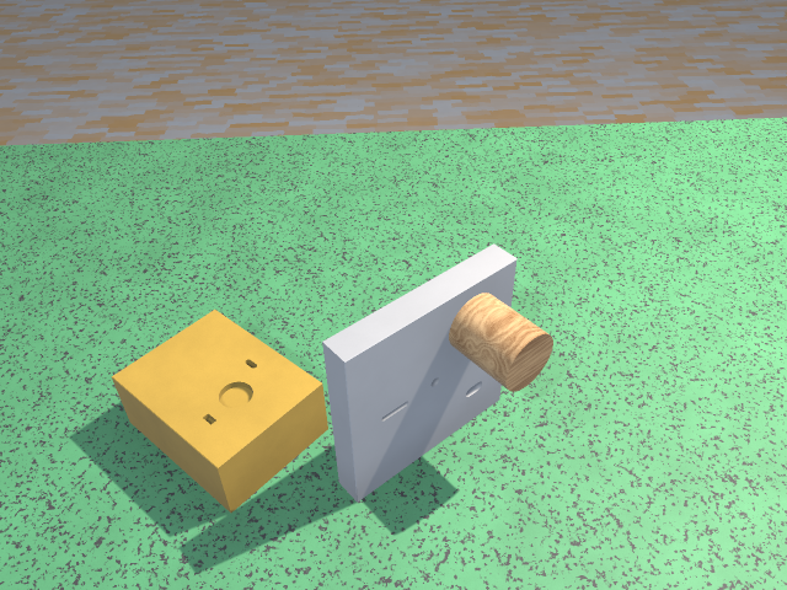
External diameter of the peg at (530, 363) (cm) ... 4
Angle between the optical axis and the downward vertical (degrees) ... 49
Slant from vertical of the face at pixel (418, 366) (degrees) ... 0
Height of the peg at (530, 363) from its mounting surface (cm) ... 5
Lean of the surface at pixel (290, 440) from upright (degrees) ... 0
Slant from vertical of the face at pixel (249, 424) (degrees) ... 90
